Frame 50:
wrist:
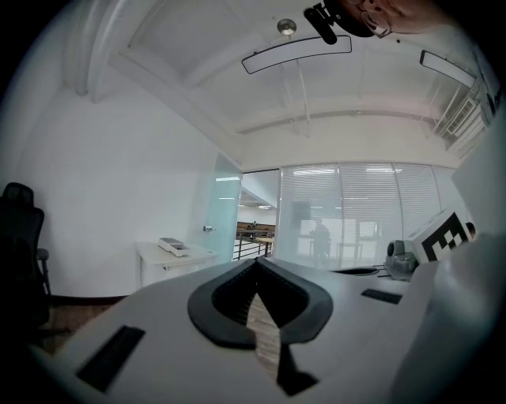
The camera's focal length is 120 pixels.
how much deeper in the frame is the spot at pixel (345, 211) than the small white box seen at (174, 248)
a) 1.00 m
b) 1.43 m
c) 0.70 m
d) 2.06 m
c) 0.70 m
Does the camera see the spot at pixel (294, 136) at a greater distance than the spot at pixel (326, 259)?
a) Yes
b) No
a) Yes
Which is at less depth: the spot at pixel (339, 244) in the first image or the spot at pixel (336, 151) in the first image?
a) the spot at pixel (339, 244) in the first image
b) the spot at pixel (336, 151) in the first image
a) the spot at pixel (339, 244) in the first image
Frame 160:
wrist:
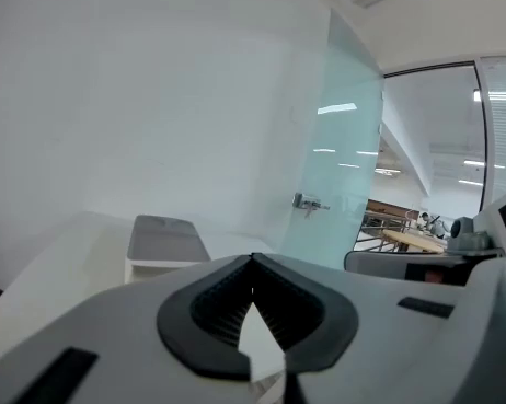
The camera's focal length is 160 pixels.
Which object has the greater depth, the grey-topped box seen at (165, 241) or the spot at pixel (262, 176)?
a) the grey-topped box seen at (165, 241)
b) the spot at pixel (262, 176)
b) the spot at pixel (262, 176)
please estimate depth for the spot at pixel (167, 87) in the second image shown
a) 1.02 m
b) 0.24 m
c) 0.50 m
c) 0.50 m
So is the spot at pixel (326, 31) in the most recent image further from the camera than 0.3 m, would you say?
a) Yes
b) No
a) Yes
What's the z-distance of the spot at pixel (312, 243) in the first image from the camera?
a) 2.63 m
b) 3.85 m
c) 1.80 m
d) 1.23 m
c) 1.80 m
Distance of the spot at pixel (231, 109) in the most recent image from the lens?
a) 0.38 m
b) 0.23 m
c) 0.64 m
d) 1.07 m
c) 0.64 m
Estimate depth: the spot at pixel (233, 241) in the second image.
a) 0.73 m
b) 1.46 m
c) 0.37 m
a) 0.73 m
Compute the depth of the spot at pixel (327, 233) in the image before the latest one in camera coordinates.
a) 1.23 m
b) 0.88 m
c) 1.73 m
c) 1.73 m
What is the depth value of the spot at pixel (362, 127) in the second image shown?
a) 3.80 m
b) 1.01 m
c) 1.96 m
b) 1.01 m
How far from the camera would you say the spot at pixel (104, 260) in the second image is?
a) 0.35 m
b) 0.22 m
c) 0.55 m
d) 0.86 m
a) 0.35 m
